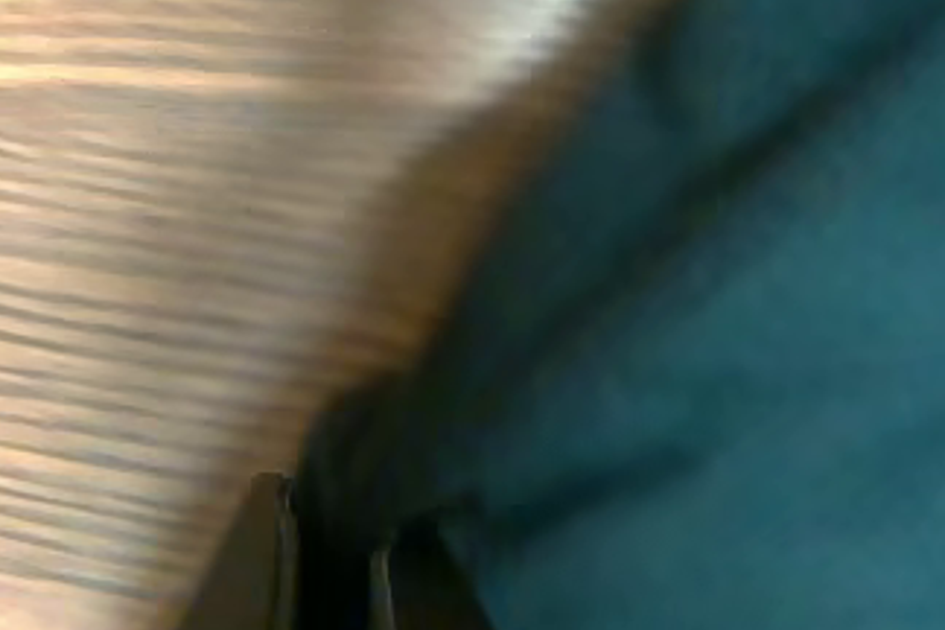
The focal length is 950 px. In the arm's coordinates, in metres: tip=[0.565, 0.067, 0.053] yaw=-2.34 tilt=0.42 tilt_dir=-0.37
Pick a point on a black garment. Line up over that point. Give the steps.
Black garment: at (826, 427)
Where the gripper would land: (400, 384)
Offset right in the image ≈ 0.062 m
Offset up in the image ≈ -0.002 m
Image right, in the arm's axes = (cos(yaw), sin(yaw)) = (cos(-2.34), sin(-2.34)) = (-0.696, -0.718)
Image up, in the arm's axes = (-sin(yaw), cos(yaw)) = (0.718, -0.696)
Move = offset right × image right + offset up × image up = 0.062 × (-0.696, -0.718) + (-0.002) × (0.718, -0.696) = (-0.045, -0.043) m
New position = tip + move = (0.565, 0.067) + (-0.045, -0.043) = (0.520, 0.024) m
Length of the move = √((-0.045)² + (-0.043)²) = 0.062 m
Lined up before the move (within 0.02 m)? 0.062 ≥ 0.02, so no
